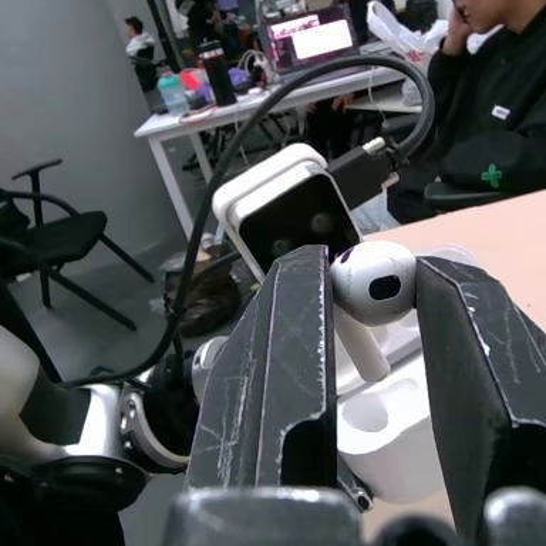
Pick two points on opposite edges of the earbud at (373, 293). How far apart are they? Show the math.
Actual size ≈ 1.5 cm
Endpoints: (373, 242), (373, 326)
Size in pixels = 326 - 242 = 84 px
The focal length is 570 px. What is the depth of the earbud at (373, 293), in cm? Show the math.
Depth = focal length × actual size / size in pixels = 570 × 1.5 / 84 = 10.2 cm
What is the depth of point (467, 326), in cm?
7.2
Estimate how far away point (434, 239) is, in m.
0.668
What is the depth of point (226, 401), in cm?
6.3
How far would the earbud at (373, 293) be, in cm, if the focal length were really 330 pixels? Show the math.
Depth = focal length × actual size / size in pixels = 330 × 1.5 / 84 = 5.9 cm
